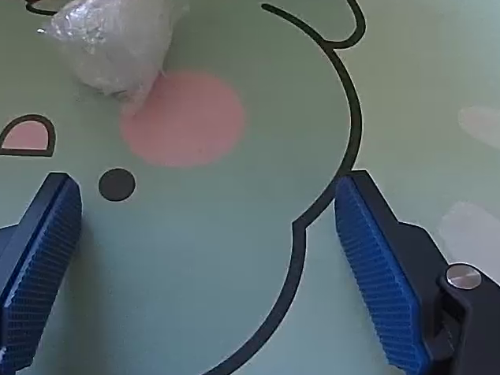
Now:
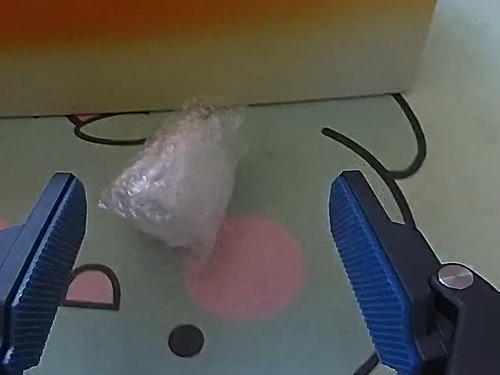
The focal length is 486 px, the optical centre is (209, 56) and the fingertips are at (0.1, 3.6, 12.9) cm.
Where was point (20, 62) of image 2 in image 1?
out of view
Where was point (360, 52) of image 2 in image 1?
out of view
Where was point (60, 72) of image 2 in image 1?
out of view
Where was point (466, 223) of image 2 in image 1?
[408, 91]
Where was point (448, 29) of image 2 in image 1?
out of view
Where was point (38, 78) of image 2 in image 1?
out of view
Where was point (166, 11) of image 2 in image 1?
out of view
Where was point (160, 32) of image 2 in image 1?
out of view
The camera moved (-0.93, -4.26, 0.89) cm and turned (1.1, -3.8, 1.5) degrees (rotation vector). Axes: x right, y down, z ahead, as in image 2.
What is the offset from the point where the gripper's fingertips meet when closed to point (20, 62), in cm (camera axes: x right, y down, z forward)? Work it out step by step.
Match in image 1: out of view, so can't triangulate
Depth ≈ 15.8 cm
Right of the camera ≈ -6.5 cm
Down from the camera ≈ 0.2 cm
Offset = (right, down, depth) - fingertips = (-6.5, 0.2, 15.8) - (0.1, 3.6, 12.9) = (-6.6, -3.4, 2.9) cm
Between the fingers? no
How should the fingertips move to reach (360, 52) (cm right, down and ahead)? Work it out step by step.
Match in image 1: out of view, so can't triangulate
Depth ≈ 15.7 cm
Right of the camera ≈ 5.1 cm
Down from the camera ≈ -0.1 cm
Offset = (right, down, depth) - fingertips = (5.1, -0.1, 15.7) - (0.1, 3.6, 12.9) = (5.0, -3.7, 2.8) cm
Between the fingers? no
